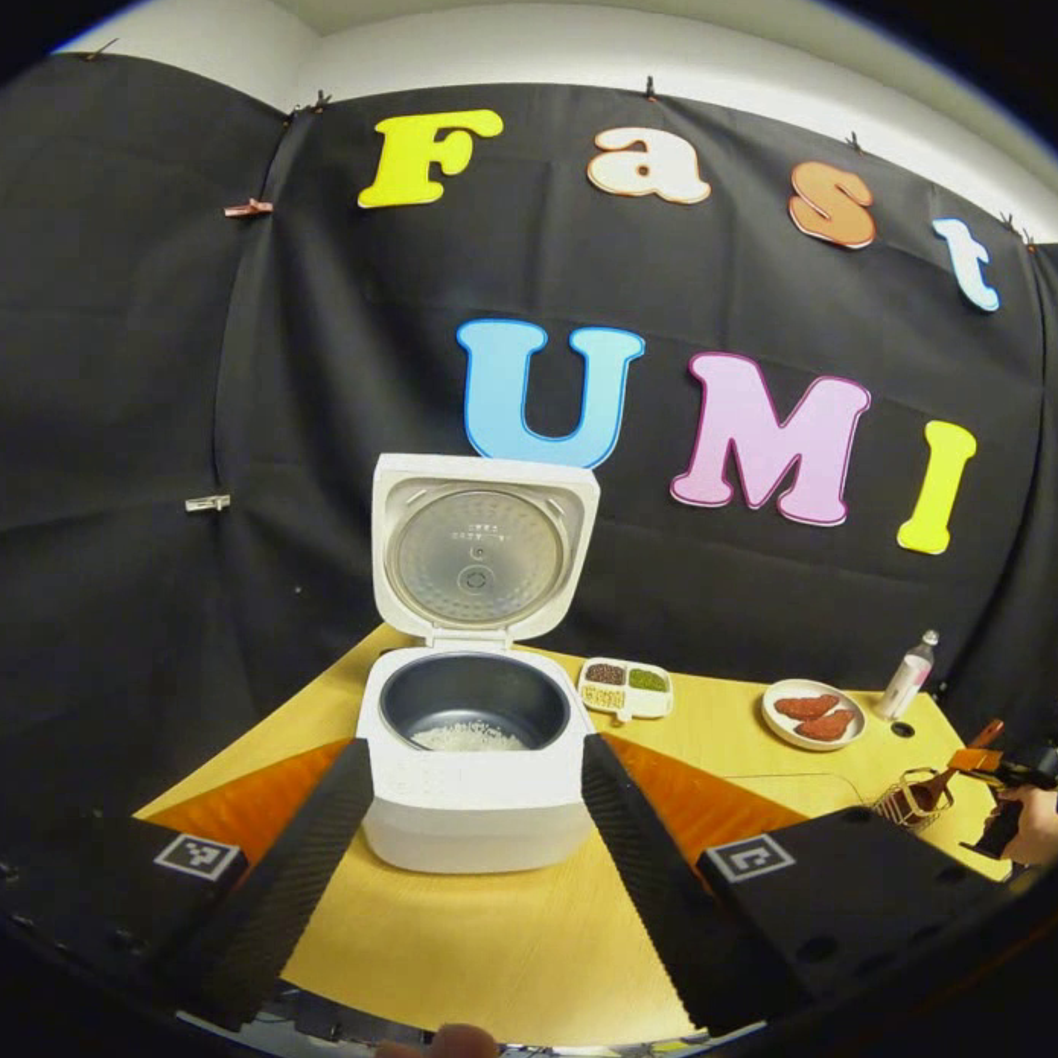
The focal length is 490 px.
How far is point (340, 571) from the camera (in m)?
0.998
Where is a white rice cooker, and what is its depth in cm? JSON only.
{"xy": [472, 728], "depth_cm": 56.0}
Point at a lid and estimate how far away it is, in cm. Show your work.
Location: (478, 518)
Edges: (374, 545), (583, 553)
Size in the image = √((583 − 374)² + (553 − 545)²) = 209 px
Physical size ≈ 22.9 cm
Distance from the camera = focal length × physical size ÷ size in the image = 490 × 22.9 ÷ 209 = 53.7 cm
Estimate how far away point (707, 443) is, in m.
0.750
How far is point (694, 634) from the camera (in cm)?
82.8
